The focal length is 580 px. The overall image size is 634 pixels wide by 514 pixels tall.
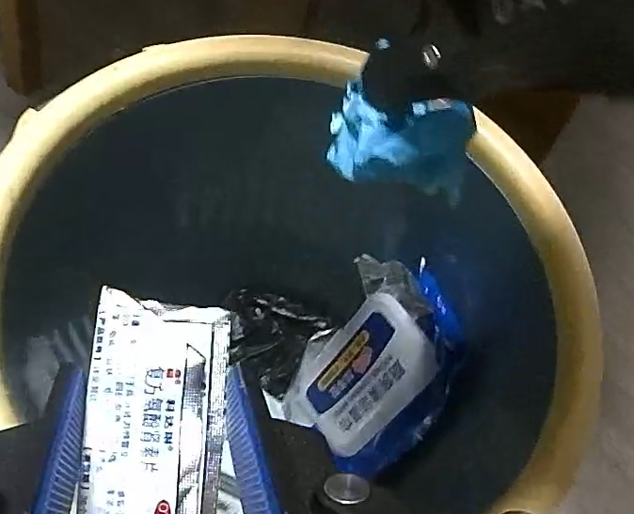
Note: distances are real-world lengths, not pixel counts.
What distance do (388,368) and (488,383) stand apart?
69mm

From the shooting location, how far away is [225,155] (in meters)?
0.31

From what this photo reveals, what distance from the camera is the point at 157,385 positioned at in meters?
0.11

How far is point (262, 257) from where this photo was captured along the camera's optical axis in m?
0.40

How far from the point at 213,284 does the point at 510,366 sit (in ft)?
0.77

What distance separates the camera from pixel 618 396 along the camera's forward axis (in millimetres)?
527

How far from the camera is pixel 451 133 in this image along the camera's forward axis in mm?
164

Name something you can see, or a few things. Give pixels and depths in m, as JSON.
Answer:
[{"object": "silver foil sachet", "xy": [151, 428], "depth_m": 0.110}, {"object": "blue wipes pack", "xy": [381, 370], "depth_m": 0.330}]

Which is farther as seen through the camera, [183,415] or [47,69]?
[47,69]

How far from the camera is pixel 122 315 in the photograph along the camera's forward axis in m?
0.12

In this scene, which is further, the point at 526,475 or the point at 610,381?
the point at 610,381

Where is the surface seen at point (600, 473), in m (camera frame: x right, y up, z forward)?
(0.283, -0.198, 0.478)

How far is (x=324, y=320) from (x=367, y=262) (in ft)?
0.35

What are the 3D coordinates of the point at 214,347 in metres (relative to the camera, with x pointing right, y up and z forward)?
(-0.022, -0.020, 0.123)

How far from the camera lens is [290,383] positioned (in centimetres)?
41.9

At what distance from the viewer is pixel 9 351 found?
0.18 m

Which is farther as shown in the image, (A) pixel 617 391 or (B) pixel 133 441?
(A) pixel 617 391

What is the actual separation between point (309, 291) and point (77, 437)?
0.32 meters
